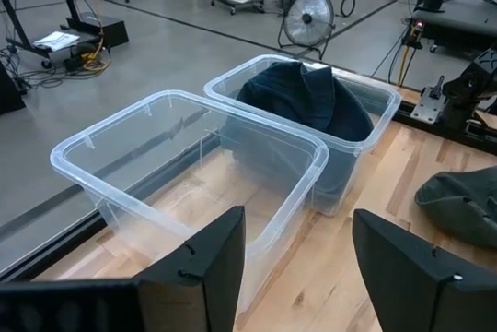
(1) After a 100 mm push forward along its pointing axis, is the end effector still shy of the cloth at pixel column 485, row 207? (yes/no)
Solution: Yes.
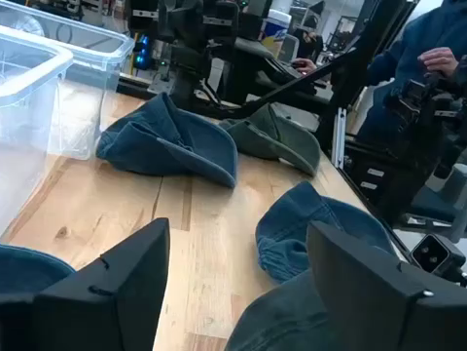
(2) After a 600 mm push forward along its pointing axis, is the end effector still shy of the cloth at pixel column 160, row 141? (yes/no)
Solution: No.
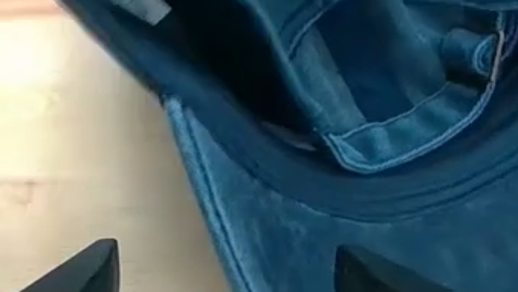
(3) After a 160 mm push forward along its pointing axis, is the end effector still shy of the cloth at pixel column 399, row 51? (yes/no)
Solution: No.
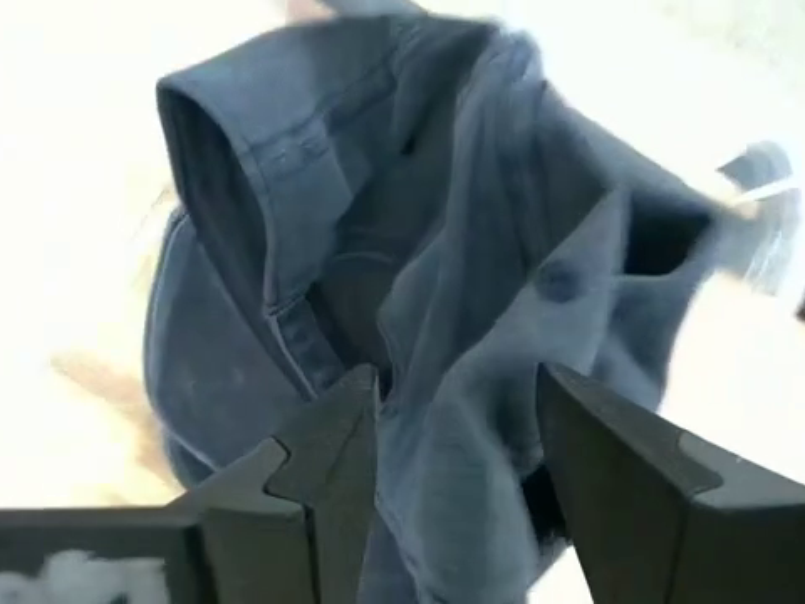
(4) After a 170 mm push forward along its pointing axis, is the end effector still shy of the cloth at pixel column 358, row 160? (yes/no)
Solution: No.
